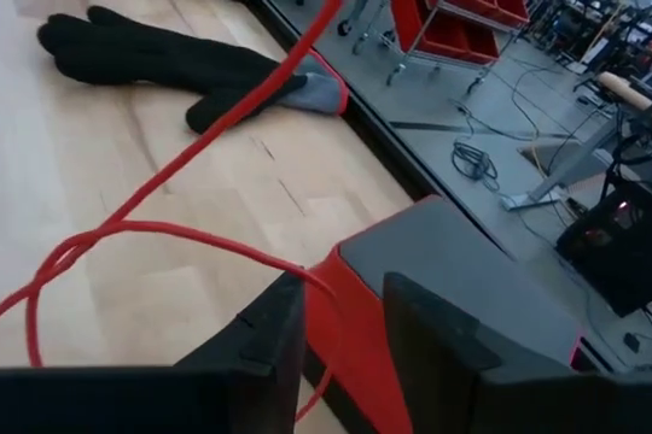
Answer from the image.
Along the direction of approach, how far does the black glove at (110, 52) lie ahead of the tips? roughly 16.9 cm
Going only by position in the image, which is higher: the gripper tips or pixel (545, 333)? the gripper tips
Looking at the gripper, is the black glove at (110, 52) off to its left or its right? left
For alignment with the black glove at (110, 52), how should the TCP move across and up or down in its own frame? left by 13.6 cm / up by 6.8 cm
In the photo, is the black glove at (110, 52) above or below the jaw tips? above
